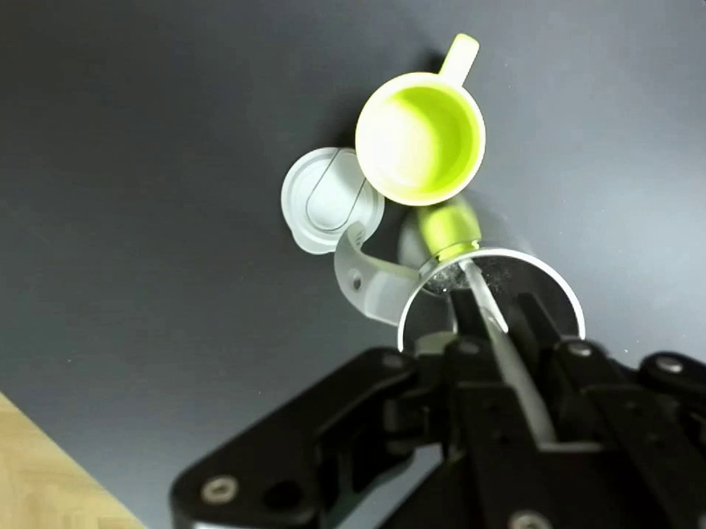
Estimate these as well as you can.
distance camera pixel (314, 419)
4.0 inches
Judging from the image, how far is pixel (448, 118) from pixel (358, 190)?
3.8 inches
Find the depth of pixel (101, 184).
18.9 inches
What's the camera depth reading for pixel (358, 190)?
17.6 inches
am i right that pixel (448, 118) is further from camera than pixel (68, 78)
no
